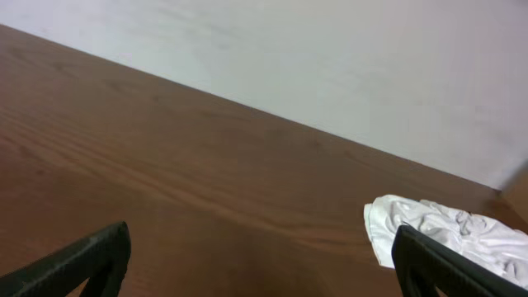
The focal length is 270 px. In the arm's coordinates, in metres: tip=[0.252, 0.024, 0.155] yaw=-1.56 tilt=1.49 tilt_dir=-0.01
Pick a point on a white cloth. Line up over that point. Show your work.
White cloth: at (473, 234)
Spot straight below the gripper: below the picture
Gap right in the picture ≈ 0.346 m
Gap up in the picture ≈ 0.208 m
Picture right, in the arm's axes = (cos(yaw), sin(yaw)) = (cos(-1.56), sin(-1.56)) = (0.011, -1.000)
Picture up, in the arm's axes = (-sin(yaw), cos(yaw)) = (1.000, 0.011)
Move = gap right · picture right + gap up · picture up = 0.346 · (0.011, -1.000) + 0.208 · (1.000, 0.011) = (0.212, -0.344) m
Target = tip + move = (0.252, 0.024) + (0.212, -0.344) = (0.464, -0.320) m
Length of the move = √(0.212² + (-0.344)²) = 0.404 m
Already lined up (within 0.02 m)? 0.404 ≥ 0.02, so no
